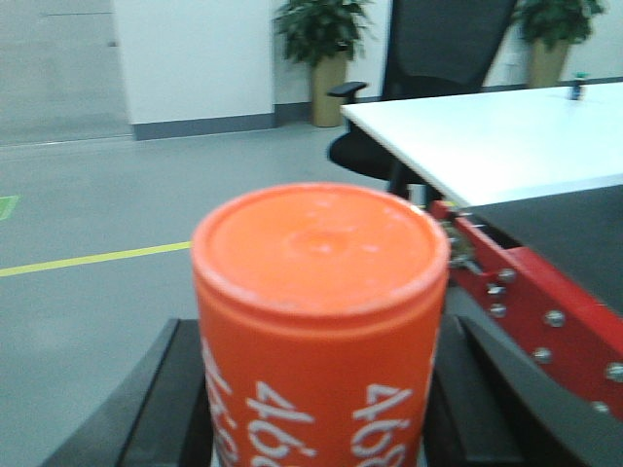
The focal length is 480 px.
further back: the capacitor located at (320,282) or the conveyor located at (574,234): conveyor
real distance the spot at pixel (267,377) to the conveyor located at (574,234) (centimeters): 70.9
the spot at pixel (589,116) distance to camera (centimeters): 131.5
